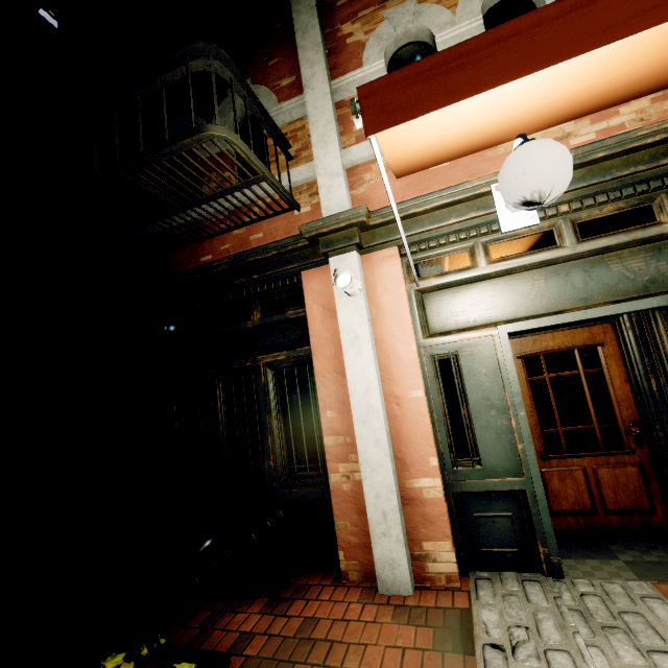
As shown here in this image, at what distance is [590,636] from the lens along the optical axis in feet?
6.92

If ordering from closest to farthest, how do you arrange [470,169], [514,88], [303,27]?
[514,88] → [470,169] → [303,27]

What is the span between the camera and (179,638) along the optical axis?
8.86 ft

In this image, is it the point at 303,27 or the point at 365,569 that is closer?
the point at 365,569

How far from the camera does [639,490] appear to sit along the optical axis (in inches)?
137

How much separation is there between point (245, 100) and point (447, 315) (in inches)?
106

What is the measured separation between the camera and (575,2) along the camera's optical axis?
1.18 meters

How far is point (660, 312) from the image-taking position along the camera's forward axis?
3.33 m

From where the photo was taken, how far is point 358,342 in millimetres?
3193

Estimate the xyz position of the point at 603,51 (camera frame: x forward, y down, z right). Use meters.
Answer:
(1.63, -1.38, 1.31)

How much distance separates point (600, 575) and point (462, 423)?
1754mm

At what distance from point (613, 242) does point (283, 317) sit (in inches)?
125

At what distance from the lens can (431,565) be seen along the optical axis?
115 inches

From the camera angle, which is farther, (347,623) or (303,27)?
(303,27)

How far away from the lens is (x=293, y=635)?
2551 mm

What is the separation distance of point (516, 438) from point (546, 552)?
3.01ft

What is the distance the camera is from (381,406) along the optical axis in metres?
3.05

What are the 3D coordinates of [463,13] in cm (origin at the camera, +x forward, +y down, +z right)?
(336, -323, 131)

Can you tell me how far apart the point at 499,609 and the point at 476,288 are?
259 cm

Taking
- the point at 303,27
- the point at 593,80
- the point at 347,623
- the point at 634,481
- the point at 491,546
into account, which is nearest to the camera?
the point at 593,80

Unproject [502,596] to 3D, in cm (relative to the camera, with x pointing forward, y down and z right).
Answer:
(259, 204, 131)

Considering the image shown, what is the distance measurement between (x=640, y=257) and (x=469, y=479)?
2412 millimetres

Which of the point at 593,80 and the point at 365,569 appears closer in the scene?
the point at 593,80
